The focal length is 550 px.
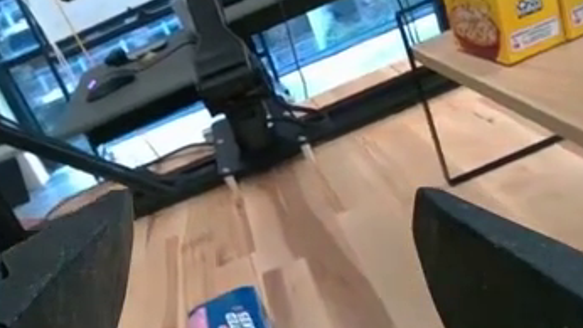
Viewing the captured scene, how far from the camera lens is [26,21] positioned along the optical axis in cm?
310.2

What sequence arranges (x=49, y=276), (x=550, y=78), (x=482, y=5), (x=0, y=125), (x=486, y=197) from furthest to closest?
(x=0, y=125), (x=486, y=197), (x=482, y=5), (x=550, y=78), (x=49, y=276)

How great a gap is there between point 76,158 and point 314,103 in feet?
1.22

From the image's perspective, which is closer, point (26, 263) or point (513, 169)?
point (26, 263)

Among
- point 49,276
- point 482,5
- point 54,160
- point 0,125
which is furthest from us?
point 54,160

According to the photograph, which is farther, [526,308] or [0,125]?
[0,125]

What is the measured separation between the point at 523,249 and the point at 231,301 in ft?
0.79

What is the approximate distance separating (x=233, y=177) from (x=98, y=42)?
2860 millimetres

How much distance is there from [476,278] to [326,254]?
44.4 cm

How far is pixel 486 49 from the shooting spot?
404mm

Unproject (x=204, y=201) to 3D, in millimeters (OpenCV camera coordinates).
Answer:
(-115, 47, 711)

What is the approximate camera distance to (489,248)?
3.35 inches

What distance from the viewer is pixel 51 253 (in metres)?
0.07

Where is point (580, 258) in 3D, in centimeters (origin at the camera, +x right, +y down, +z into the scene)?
(3.9, 1.3, 8.1)

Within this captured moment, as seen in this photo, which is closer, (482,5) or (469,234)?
(469,234)

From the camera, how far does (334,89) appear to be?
893mm

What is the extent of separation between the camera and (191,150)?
0.86m

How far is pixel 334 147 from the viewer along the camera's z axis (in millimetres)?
722

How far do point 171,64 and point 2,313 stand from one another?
120.3 centimetres

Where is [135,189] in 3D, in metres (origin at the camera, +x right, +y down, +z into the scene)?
(-0.212, 0.034, 0.726)

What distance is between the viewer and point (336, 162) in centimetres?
68.2

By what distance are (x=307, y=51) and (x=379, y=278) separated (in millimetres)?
3128

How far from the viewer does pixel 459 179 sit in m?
0.56
